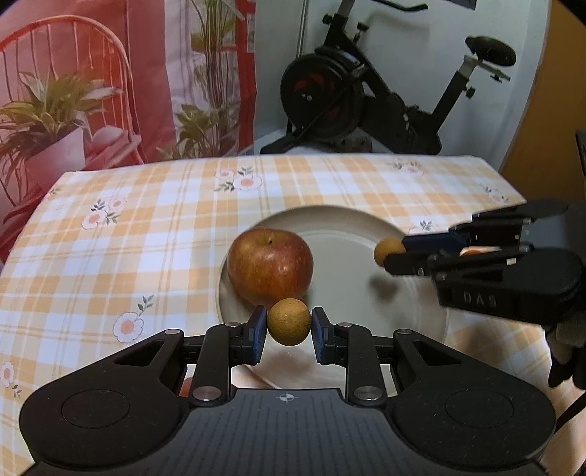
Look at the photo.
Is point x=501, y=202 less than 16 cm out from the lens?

no

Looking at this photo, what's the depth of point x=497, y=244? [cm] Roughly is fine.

about 16 cm

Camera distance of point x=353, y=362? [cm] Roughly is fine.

about 8 cm

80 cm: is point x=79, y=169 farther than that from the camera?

no

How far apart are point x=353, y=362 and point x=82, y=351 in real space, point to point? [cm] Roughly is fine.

about 23 cm

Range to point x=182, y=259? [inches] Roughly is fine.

about 10 in

